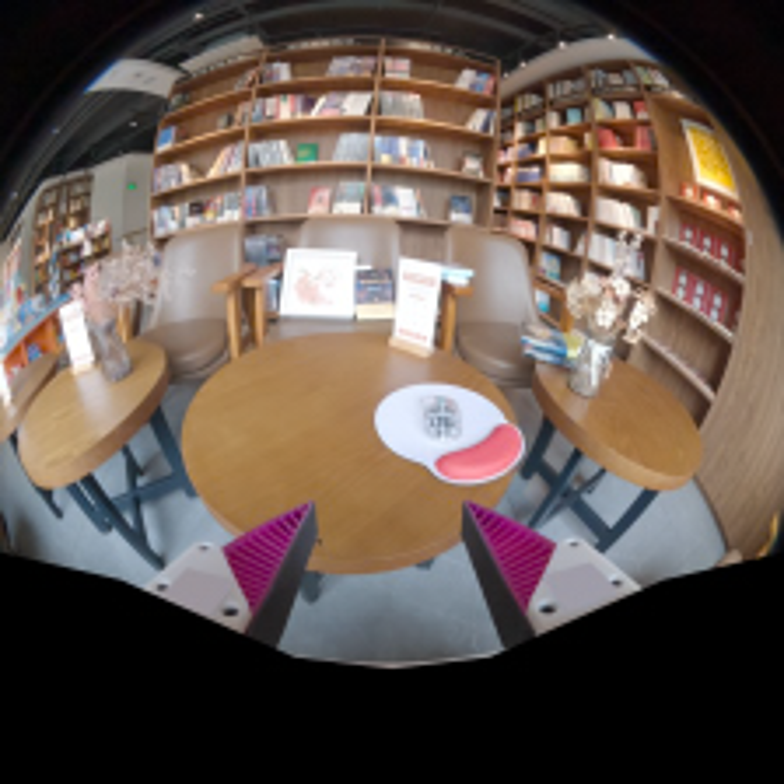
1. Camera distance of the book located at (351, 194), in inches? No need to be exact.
69 inches.
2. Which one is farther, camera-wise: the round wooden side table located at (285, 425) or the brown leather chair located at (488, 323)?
The brown leather chair.
